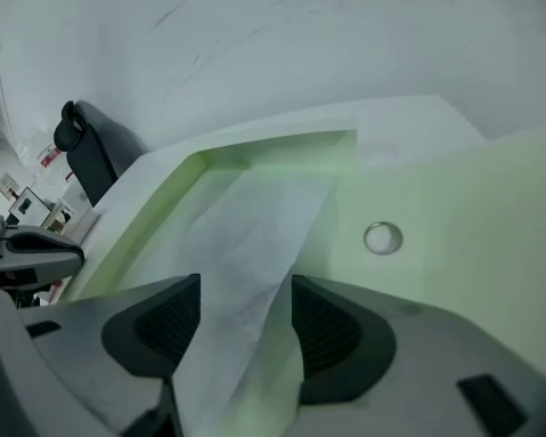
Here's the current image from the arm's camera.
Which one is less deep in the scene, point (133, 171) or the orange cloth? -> Not found
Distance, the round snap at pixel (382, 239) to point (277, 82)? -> 36.6 cm
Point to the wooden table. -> Not in the image
